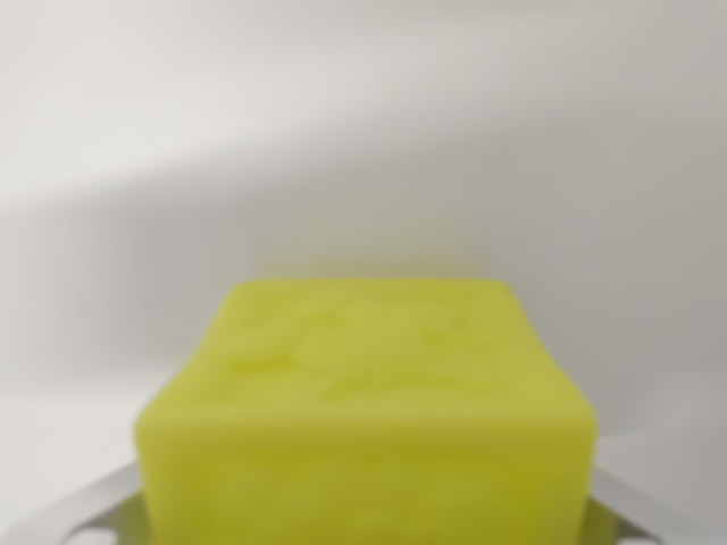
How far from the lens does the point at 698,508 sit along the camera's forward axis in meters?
0.14

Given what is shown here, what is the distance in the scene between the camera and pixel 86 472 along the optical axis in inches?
5.53

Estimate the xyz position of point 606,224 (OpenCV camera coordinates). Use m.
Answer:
(0.049, -0.010, 0.122)

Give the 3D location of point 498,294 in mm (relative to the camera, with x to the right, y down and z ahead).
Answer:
(23, 4, 107)

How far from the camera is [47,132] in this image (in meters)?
0.12

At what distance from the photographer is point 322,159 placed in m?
0.12

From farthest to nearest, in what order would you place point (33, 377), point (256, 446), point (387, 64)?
point (33, 377)
point (387, 64)
point (256, 446)

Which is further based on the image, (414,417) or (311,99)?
(311,99)

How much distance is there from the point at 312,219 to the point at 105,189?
0.04 metres

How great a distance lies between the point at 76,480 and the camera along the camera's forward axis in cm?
14.1

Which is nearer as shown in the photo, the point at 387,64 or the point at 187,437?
the point at 187,437

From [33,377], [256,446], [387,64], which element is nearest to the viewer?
[256,446]

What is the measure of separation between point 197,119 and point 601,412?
11.0cm

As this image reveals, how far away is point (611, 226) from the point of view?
4.79 inches

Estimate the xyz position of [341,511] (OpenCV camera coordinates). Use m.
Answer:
(-0.004, 0.031, 0.074)

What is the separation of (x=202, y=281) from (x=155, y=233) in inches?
0.55

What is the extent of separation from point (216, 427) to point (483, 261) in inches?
2.82

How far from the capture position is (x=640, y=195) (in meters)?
0.12

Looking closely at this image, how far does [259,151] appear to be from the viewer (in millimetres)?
118

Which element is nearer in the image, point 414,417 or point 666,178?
point 414,417

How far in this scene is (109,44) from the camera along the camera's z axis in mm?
112

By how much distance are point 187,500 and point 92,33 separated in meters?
0.09

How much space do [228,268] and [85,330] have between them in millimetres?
36
